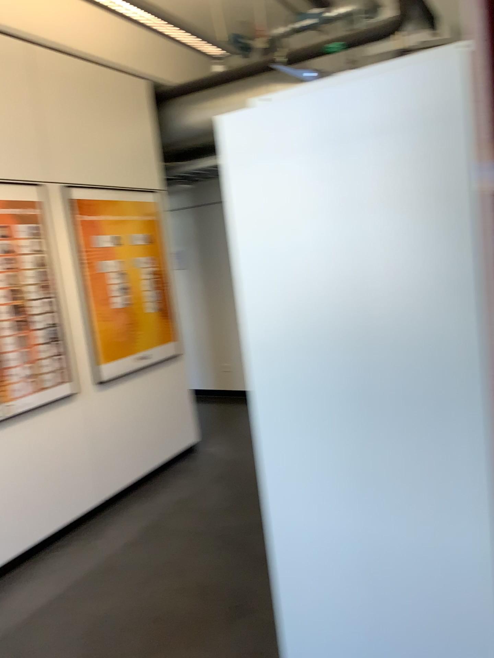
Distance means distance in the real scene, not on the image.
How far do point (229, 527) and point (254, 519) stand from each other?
0.55ft

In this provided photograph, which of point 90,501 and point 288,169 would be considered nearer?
point 288,169

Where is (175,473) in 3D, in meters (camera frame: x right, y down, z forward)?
(-0.52, 1.12, 4.07)

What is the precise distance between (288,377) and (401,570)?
1.55 feet

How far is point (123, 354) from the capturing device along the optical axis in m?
3.78

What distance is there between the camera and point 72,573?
2.92m

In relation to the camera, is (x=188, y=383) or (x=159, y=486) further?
(x=188, y=383)

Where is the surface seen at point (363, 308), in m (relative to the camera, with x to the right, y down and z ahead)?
(0.24, -0.03, 1.11)

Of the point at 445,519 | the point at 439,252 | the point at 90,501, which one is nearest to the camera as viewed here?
the point at 439,252

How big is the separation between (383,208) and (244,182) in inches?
12.0

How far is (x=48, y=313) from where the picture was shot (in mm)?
3219

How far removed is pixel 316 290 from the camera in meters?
1.15

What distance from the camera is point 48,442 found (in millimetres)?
3221

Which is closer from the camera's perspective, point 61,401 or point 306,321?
point 306,321

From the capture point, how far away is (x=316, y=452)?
1.21 m

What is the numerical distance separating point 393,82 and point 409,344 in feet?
1.62

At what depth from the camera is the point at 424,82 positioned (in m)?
0.99

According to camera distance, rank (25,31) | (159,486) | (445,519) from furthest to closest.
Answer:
(159,486) > (25,31) > (445,519)

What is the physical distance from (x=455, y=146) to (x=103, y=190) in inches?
119

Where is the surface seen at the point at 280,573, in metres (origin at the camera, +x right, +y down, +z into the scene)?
(0.08, 0.61, 1.33)

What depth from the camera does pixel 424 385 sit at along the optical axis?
1.08 metres

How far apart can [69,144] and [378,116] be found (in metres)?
2.83

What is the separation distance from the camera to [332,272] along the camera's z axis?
44.4 inches
